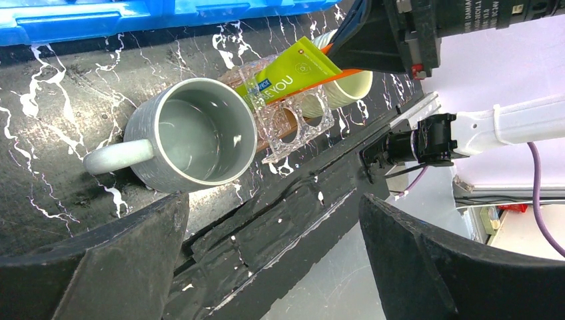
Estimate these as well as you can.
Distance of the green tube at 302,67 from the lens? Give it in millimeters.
243 mm.
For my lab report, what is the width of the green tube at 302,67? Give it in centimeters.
3.8 cm.
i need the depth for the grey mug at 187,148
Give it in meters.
0.306 m.
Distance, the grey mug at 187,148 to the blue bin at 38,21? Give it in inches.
6.1 in.
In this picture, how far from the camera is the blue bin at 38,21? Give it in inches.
8.6 in.
